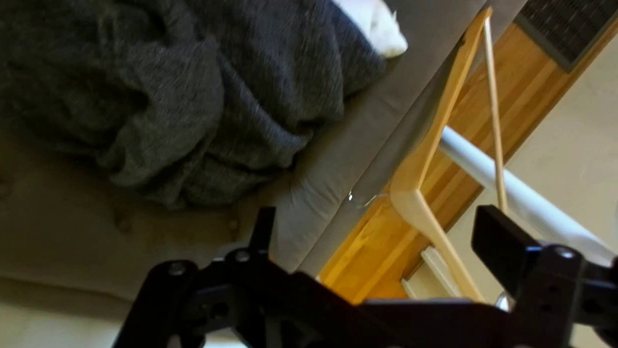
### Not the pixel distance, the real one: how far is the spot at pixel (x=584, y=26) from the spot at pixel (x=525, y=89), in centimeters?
approximately 28.9 centimeters

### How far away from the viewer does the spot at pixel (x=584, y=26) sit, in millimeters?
approximately 1364 millimeters

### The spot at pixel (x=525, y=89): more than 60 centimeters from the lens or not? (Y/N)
Y

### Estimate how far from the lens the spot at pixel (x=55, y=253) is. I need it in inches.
approximately 19.8 inches

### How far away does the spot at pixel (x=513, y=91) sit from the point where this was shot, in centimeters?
approximately 142.5 centimeters

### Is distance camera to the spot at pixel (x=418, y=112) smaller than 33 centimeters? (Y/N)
N

